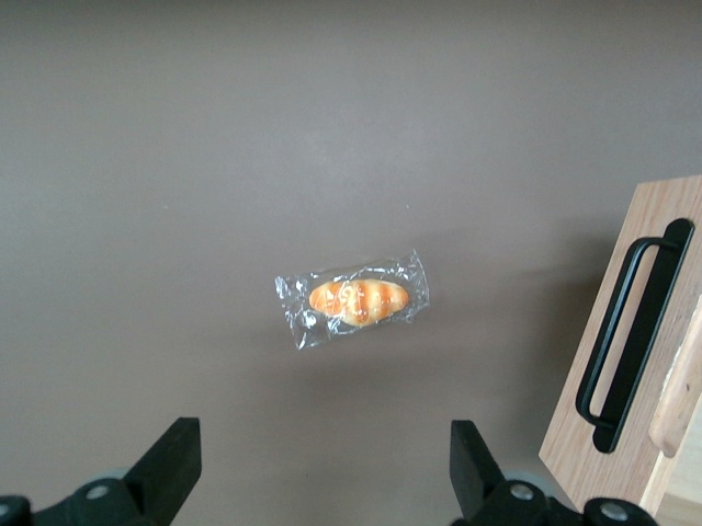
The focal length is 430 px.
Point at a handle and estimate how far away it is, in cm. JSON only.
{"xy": [671, 246], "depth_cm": 33.4}
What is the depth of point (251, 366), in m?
0.60
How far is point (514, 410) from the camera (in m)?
0.61
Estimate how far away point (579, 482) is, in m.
0.37
